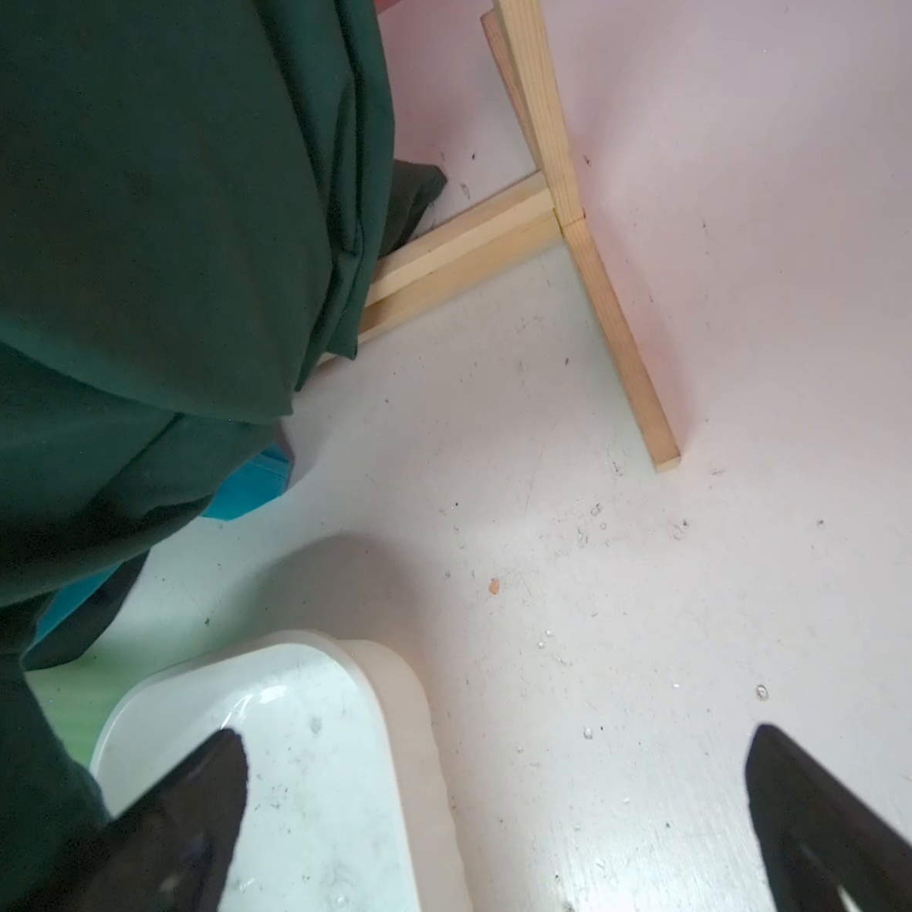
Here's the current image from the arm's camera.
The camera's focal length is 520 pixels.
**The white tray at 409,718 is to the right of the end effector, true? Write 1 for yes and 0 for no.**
0

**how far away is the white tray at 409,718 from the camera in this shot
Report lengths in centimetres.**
about 23.7 centimeters

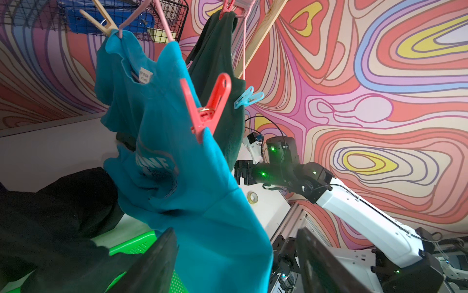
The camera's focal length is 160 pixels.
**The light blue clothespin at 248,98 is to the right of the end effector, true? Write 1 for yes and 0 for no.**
1

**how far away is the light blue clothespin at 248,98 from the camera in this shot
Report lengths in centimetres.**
about 28.7 centimeters

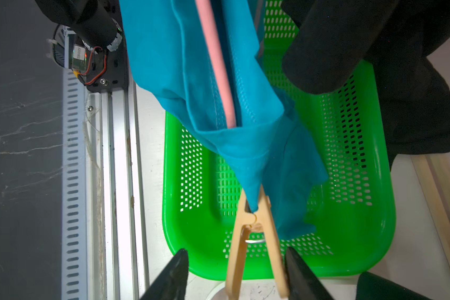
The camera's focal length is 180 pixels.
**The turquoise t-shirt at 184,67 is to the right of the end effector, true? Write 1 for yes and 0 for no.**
0

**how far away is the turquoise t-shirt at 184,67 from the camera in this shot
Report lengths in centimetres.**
about 9.1 centimeters

